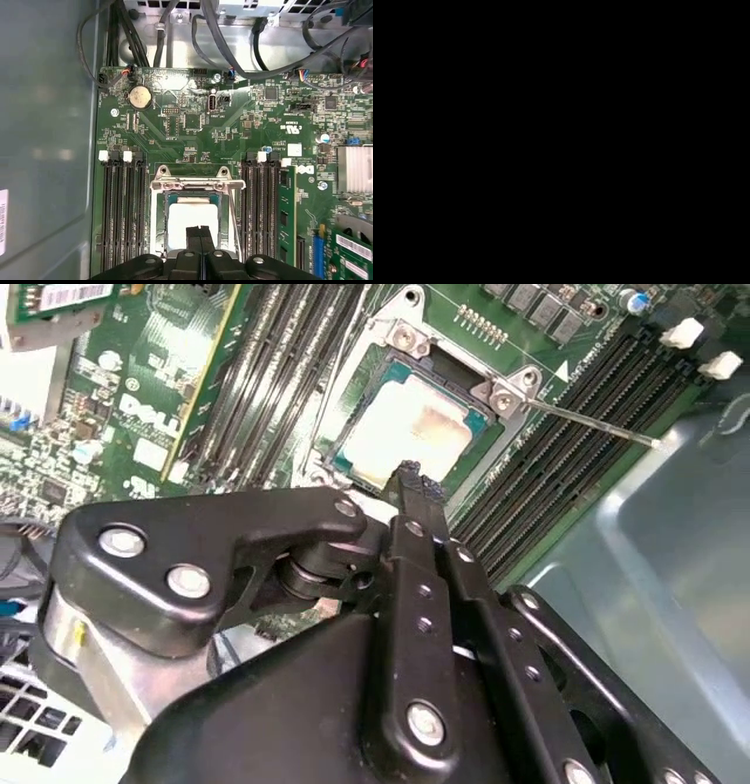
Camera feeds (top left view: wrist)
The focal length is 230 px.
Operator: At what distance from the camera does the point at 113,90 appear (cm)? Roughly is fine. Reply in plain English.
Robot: I'd estimate 21 centimeters.
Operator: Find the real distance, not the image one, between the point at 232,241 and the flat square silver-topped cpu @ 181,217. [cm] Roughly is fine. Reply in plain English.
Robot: About 5 centimeters.
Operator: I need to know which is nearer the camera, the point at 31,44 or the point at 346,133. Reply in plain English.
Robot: The point at 31,44, by the look of it.
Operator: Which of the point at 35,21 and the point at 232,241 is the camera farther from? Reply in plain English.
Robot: The point at 232,241 is farther.
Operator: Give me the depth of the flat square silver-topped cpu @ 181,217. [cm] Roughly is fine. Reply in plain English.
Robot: Approximately 20 centimeters.
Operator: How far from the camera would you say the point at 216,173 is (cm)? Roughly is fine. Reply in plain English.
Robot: 21 centimeters, roughly.
